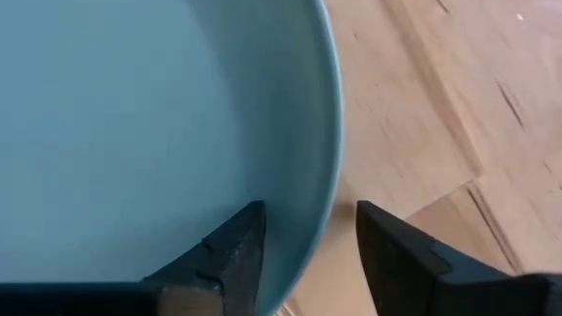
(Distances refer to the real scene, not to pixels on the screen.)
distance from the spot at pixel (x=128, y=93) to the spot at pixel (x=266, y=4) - 5.0 centimeters
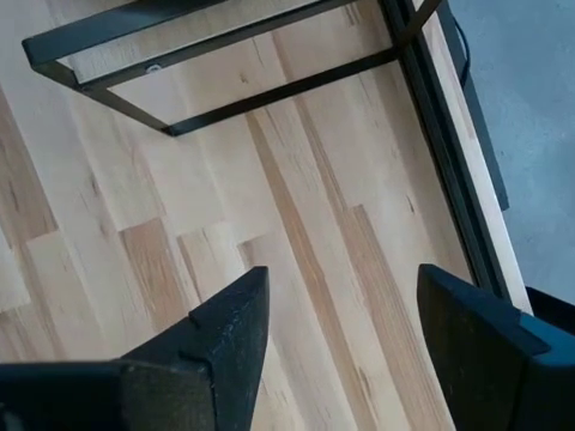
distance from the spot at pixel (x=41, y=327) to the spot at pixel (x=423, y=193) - 34.7 centimeters
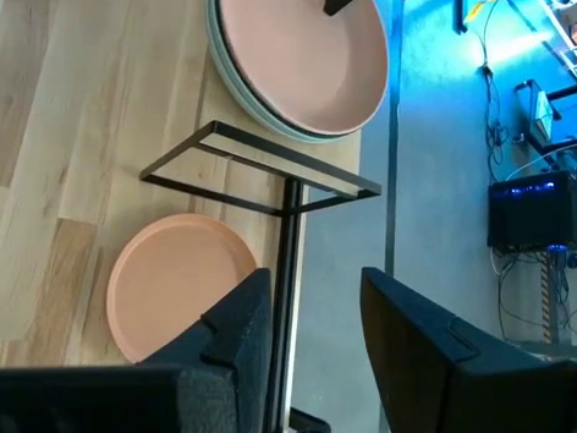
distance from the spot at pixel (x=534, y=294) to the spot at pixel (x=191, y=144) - 346.8 centimeters
